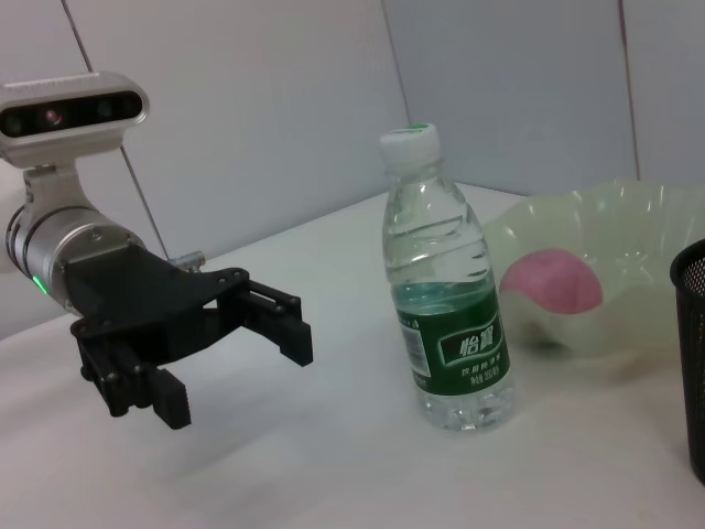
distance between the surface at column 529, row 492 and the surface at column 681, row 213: 27.7 cm.
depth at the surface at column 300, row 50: 84.5 cm.
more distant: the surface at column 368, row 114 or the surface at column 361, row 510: The surface at column 368, row 114.
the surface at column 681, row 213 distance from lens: 50.6 cm.
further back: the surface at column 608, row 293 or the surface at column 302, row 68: The surface at column 302, row 68.
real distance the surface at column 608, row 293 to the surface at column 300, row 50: 52.1 cm.
